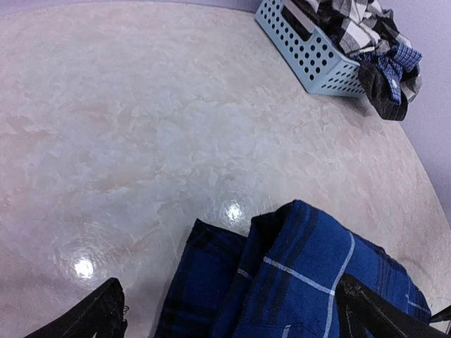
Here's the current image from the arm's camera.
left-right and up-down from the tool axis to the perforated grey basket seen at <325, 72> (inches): right 5.2, then up 2.9
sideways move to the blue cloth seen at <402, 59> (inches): right 10.3
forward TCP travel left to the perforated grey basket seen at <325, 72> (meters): 0.262
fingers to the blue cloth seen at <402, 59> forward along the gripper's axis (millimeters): 260
